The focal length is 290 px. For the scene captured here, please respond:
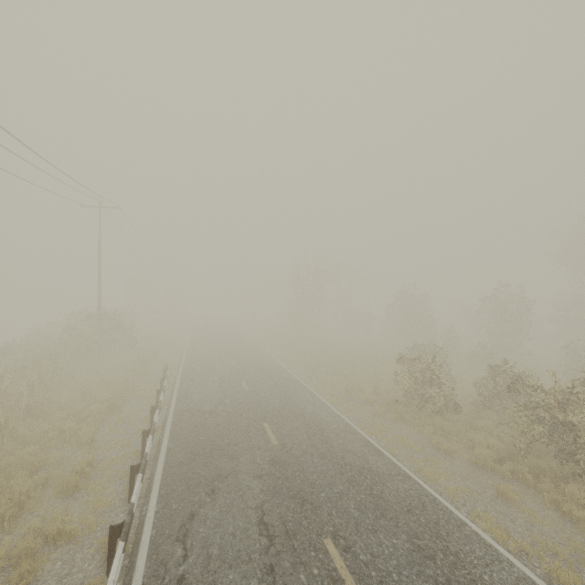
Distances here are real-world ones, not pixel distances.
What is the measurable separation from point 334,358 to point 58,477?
2039 cm

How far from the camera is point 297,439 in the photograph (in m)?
10.6

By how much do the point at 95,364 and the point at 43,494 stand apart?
1432 cm

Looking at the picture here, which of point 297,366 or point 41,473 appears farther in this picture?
point 297,366

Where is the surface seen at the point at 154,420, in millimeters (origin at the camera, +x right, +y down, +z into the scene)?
(-4637, 4329, 9859)

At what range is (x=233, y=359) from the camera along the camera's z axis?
22797mm

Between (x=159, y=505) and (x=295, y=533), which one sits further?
(x=159, y=505)

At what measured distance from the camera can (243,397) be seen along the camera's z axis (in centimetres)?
1459

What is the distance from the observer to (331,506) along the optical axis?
7.20 meters

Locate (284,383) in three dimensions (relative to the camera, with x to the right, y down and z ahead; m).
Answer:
(-0.46, 5.41, 17.39)

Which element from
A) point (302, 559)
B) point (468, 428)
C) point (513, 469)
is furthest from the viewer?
point (468, 428)

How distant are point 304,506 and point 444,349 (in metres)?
16.1

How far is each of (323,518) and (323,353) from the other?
817 inches

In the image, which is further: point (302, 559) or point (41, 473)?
point (41, 473)

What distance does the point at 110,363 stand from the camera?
19.8 meters

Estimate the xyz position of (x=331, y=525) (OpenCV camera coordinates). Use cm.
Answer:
(88, 526, 662)

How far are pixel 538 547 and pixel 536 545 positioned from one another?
390mm

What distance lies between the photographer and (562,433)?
9.38 m

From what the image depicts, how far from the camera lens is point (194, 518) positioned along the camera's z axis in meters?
6.71

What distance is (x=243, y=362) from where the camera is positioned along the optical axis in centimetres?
2206

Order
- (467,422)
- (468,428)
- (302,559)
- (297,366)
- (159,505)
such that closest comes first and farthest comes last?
1. (302,559)
2. (159,505)
3. (468,428)
4. (467,422)
5. (297,366)

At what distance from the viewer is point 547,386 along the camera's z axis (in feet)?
65.8

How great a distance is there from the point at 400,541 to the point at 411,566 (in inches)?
22.9
